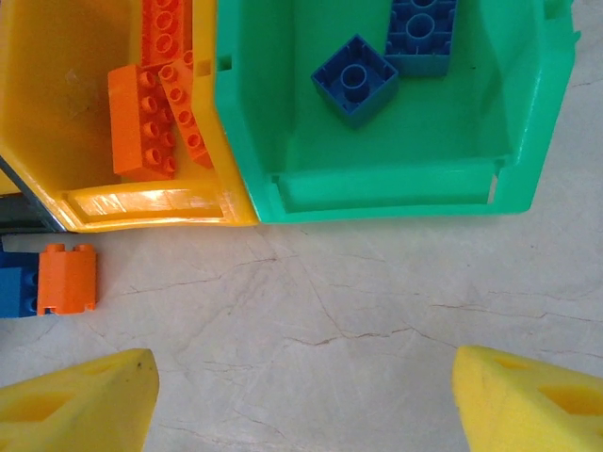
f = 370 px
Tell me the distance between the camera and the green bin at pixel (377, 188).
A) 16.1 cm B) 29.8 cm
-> A)
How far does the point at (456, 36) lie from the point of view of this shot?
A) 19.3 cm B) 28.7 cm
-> A)
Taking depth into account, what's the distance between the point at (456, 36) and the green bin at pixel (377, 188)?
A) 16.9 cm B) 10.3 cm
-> B)
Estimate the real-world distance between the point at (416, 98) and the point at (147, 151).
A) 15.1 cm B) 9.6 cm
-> A)
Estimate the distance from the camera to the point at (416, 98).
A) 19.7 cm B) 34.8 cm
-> A)
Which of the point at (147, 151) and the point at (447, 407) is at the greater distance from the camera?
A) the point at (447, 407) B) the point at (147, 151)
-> B)
